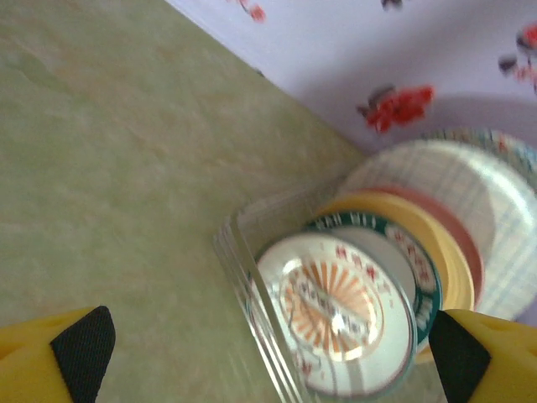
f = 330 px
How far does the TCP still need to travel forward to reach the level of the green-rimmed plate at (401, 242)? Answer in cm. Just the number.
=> 21.5
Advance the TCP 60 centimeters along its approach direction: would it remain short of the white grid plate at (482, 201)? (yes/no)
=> No
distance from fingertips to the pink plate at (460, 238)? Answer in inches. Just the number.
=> 11.8
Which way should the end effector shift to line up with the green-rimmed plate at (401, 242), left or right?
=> right
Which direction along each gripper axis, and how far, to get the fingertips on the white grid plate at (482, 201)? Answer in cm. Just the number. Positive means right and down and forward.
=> [24.9, 11.8, 27.6]
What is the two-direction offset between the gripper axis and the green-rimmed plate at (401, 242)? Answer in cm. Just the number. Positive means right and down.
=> [13.5, 13.4]
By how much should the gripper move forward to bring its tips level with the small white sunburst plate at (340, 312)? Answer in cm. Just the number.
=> 17.0
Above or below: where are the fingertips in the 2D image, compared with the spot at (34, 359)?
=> Above
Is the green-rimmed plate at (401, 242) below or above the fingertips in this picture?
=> Above
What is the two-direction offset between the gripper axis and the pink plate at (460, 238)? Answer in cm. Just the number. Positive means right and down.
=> [18.6, 11.9]
